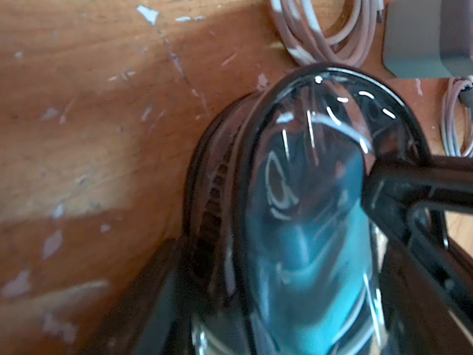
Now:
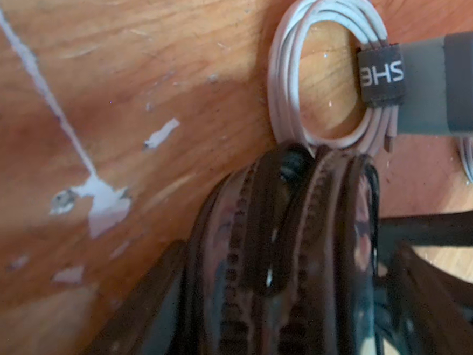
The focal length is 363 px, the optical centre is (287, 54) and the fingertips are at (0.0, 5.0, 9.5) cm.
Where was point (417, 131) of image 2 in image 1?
[408, 67]
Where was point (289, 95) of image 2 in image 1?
out of view
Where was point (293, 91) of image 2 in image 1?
out of view
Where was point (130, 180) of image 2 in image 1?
out of view
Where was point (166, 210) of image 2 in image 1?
[217, 12]
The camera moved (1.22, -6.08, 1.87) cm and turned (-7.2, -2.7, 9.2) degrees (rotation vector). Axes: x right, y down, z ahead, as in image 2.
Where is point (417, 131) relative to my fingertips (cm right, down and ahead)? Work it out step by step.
Match in image 1: (408, 67)
Lens distortion: small
Without the rotation = (408, 67) rotated by (7.2, 2.7, -9.2) degrees = (425, 0)
Parallax in y = 0 - 131 = -131 px
Pixels from centre = 0 - 54 = -54 px
Depth = (focal length * move down - pixels from centre * move ahead) / parallax = (363 * (-6.08) - (-54) * 1.87) / (-131) = (-2207.04 - (-100.98)) / (-131) = -2106.06 / (-131) = 16.1 cm
Right of the camera ≈ 5.7 cm
Down from the camera ≈ 3.2 cm
From the fingertips = (right, down, depth) - fingertips = (5.7, 3.2, 16.1) - (0.0, 5.0, 9.5) = (5.7, -1.8, 6.6) cm
Would the fingertips close on that exact spot? no
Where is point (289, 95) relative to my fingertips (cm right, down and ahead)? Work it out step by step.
Match in image 1: out of view, so can't triangulate
Depth ≈ 12.1 cm
Right of the camera = (x - centre x) * depth / focal length = (289 - 287) * 12.1 / 363 = 0.1 cm
Down from the camera = (y - centre y) * depth / focal length = (95 - 54) * 12.1 / 363 = 1.4 cm
From the fingertips = (right, down, depth) - fingertips = (0.1, 1.4, 12.1) - (0.0, 5.0, 9.5) = (0.1, -3.6, 2.6) cm
Would the fingertips close on that exact spot? no
